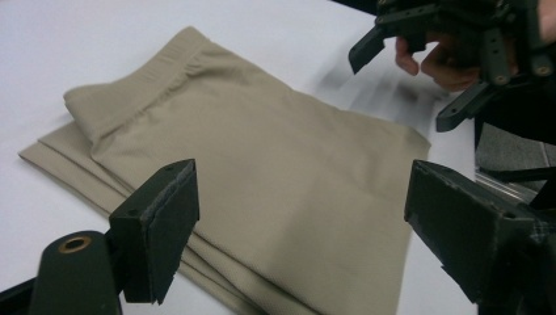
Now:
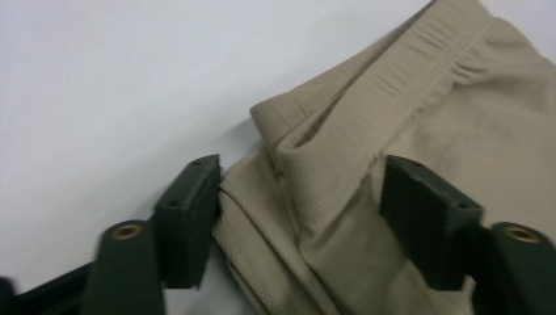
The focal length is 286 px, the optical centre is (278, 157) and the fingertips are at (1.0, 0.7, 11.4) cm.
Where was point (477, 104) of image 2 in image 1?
[206, 84]
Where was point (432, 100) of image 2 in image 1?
[176, 83]
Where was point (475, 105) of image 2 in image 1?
[204, 84]
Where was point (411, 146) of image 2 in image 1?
[168, 108]
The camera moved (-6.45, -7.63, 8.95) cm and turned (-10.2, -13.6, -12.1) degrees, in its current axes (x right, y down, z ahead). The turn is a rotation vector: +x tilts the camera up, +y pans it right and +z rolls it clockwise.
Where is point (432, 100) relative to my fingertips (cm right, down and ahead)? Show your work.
Match in image 1: (176, 83)
Lens distortion: small
Without the rotation = (176, 83) rotated by (10.2, 13.6, 12.1) degrees = (266, 17)
Parallax in x = 266 − 432 = -166 px
Pixels from centre = 266 − 278 = -12 px
Depth = (focal length × move right − pixels from centre × move ahead) ÷ parallax = (286 × (-6.45) − (-12) × 8.95) ÷ (-166) = (-1844.7 − (-107.4)) ÷ (-166) = -1737.3 ÷ (-166) = 10.5 cm
Right of the camera = (x − centre x) × depth ÷ focal length = (432 − 278) × 10.5 ÷ 286 = 5.7 cm
Down from the camera = (y − centre y) × depth ÷ focal length = (100 − 157) × 10.5 ÷ 286 = -2.1 cm
From the fingertips = (right, down, depth) − fingertips = (5.7, -2.1, 10.5) − (1.0, 0.7, 11.4) = (4.7, -2.8, -0.9) cm
If I closed now, would that point be between the fingertips? no
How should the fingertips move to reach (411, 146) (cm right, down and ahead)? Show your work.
Match in image 1: (168, 108)
Lens distortion: small
Without the rotation = (168, 108) rotated by (10.2, 13.6, 12.1) degrees = (254, 43)
Parallax in x = 254 − 411 = -157 px
Pixels from centre = 254 − 278 = -24 px
Depth = (focal length × move right − pixels from centre × move ahead) ÷ parallax = (286 × (-6.45) − (-24) × 8.95) ÷ (-157) = (-1844.7 − (-214.8)) ÷ (-157) = -1629.9 ÷ (-157) = 10.4 cm
Right of the camera = (x − centre x) × depth ÷ focal length = (411 − 278) × 10.4 ÷ 286 = 4.8 cm
Down from the camera = (y − centre y) × depth ÷ focal length = (146 − 157) × 10.4 ÷ 286 = -0.4 cm
From the fingertips = (right, down, depth) − fingertips = (4.8, -0.4, 10.4) − (1.0, 0.7, 11.4) = (3.8, -1.1, -1.0) cm
If I closed now, would that point be between the fingertips? maybe
